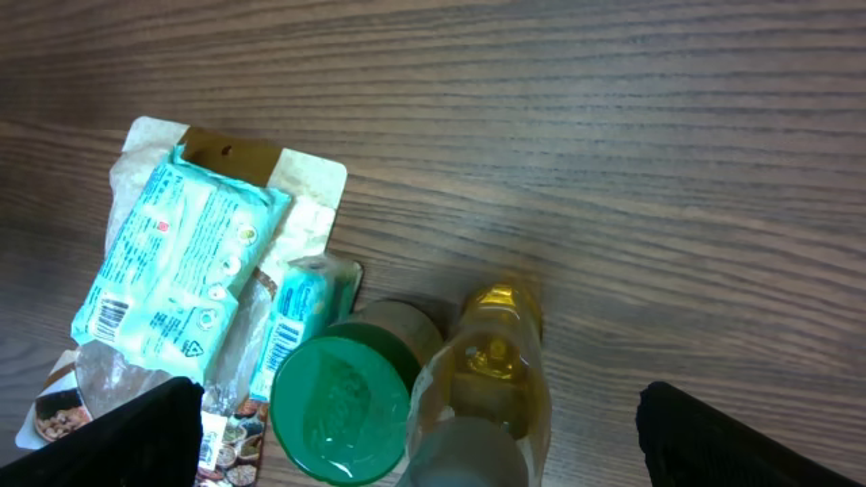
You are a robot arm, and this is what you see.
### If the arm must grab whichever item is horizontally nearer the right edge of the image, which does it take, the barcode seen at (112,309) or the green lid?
the green lid

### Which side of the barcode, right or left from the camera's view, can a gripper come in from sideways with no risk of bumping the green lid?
left

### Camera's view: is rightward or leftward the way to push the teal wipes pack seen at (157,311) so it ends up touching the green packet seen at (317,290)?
rightward

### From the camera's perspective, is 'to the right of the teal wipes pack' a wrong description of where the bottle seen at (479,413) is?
no

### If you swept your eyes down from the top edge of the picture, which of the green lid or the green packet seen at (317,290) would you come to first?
the green packet

